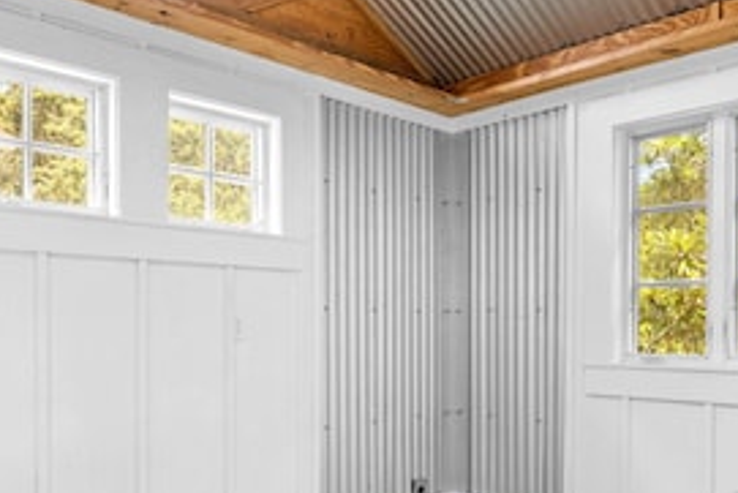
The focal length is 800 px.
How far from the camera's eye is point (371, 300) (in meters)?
4.61

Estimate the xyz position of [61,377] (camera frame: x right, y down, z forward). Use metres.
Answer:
(-1.27, 0.56, 3.35)

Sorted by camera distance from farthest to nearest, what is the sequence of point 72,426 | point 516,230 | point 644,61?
1. point 516,230
2. point 644,61
3. point 72,426

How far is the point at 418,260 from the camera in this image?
4.89 meters

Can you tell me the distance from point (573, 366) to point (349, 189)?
1590mm

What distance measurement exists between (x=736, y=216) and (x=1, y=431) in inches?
134

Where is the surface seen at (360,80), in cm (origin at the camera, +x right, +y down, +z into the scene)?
(-3, -87, 443)

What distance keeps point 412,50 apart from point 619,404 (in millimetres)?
2510

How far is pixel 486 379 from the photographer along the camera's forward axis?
15.8ft

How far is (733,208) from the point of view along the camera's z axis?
150 inches

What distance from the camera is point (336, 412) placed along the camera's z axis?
4386mm

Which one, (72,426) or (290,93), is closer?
(72,426)

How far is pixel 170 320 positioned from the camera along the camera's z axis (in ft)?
12.2

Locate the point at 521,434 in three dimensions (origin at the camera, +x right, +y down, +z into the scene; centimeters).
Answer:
(91, 112, 458)

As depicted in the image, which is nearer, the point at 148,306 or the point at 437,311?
the point at 148,306

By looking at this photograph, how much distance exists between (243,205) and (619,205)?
1.97 meters

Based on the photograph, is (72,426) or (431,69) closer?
(72,426)

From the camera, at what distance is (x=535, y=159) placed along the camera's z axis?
4664mm

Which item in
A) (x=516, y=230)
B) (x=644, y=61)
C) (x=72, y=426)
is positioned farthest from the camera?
(x=516, y=230)

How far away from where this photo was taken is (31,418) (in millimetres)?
3252

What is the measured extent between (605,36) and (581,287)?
136 centimetres

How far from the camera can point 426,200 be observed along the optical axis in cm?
498

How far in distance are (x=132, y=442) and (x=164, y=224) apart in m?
0.99
